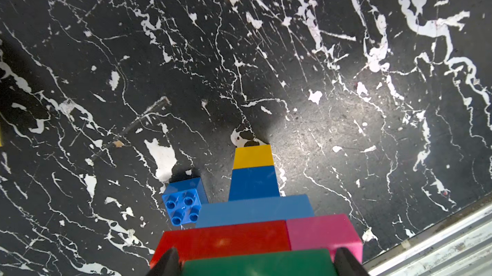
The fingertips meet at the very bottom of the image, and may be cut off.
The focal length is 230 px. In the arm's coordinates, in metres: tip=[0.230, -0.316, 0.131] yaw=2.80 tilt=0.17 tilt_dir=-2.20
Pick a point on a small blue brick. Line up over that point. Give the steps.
Small blue brick: at (264, 209)
Going straight down, the gripper lands at: (258, 261)
Error right in the picture: about 0.006 m
Error up in the picture: about 0.002 m
Picture right, in the arm's axes = (cos(yaw), sin(yaw)) = (cos(2.80), sin(2.80)) = (-0.942, 0.335)
Picture up, in the arm's axes = (-sin(yaw), cos(yaw)) = (-0.335, -0.942)
Move = error right * picture right + error up * picture up = 0.006 * (-0.942, 0.335) + 0.002 * (-0.335, -0.942) = (-0.006, 0.000) m
Target = tip + move = (0.230, -0.316) + (-0.006, 0.000) = (0.224, -0.316) m
Distance to move = sqrt((-0.006)^2 + 0.000^2) = 0.006 m
Lined up before moving (within 0.02 m)? 0.006 < 0.02, so yes
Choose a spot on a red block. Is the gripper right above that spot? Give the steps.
Red block: at (264, 236)
Going straight down, the gripper lands at: (258, 261)
Error right in the picture: about 0.004 m
Error up in the picture: about 0.001 m
Picture right, in the arm's axes = (cos(yaw), sin(yaw)) = (cos(2.80), sin(2.80)) = (-0.942, 0.335)
Picture up, in the arm's axes = (-sin(yaw), cos(yaw)) = (-0.335, -0.942)
Move = error right * picture right + error up * picture up = 0.004 * (-0.942, 0.335) + 0.001 * (-0.335, -0.942) = (-0.004, 0.000) m
Target = tip + move = (0.230, -0.316) + (-0.004, 0.000) = (0.226, -0.316) m
Distance to move = sqrt((-0.004)^2 + 0.000^2) = 0.004 m
Lined up (within 0.02 m)? 0.004 < 0.02, so yes
